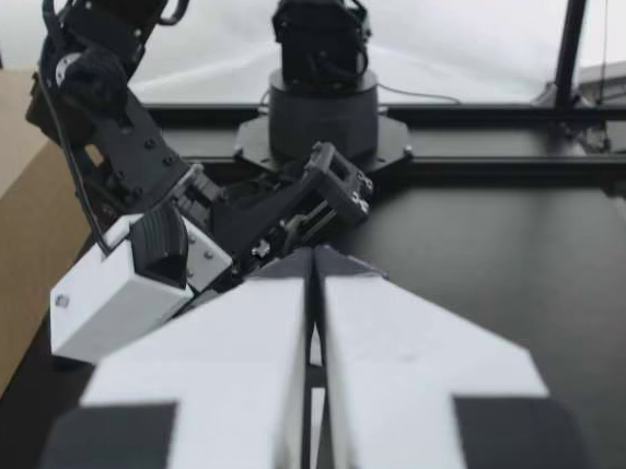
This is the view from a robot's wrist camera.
Q: Estimate depth: the spot at pixel (146,4). Measure in mm.
A: 356 mm
Q: I'm wondering how far the spot at pixel (146,4) is from the spot at pixel (606,247). Measure in mm.
A: 476 mm
Q: Checking: how far is the spot at pixel (25,34) from my camera right now? Measure in mm.
A: 890 mm
Q: The spot at pixel (383,66) is how far from the camera? Measure in mm.
A: 1041 mm
